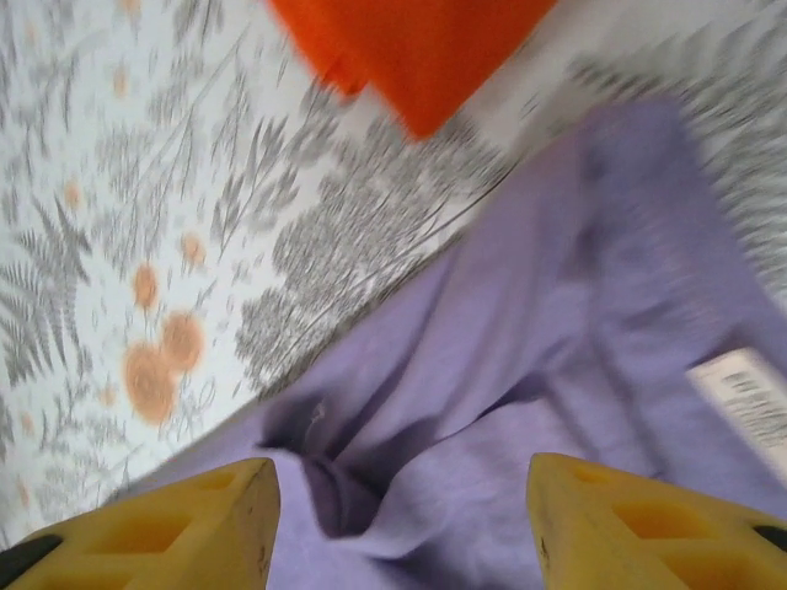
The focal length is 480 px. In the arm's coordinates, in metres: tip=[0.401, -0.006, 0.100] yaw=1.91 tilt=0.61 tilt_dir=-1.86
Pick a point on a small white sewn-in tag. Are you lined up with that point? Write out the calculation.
Small white sewn-in tag: pixel (744, 387)
Spot straight below the gripper: (512, 383)
Gap right in the picture ≈ 0.064 m
Gap up in the picture ≈ 0.003 m
Picture right, in the arm's axes = (cos(yaw), sin(yaw)) = (cos(1.91), sin(1.91)) = (-0.333, 0.943)
Picture up, in the arm's axes = (-sin(yaw), cos(yaw)) = (-0.943, -0.333)
Move = gap right × picture right + gap up × picture up = 0.064 × (-0.333, 0.943) + 0.003 × (-0.943, -0.333) = (-0.024, 0.059) m
New position = tip + move = (0.401, -0.006) + (-0.024, 0.059) = (0.377, 0.053) m
Distance to move = √((-0.024)² + 0.059²) = 0.064 m
Lined up (within 0.02 m)? 0.064 ≥ 0.02, so no
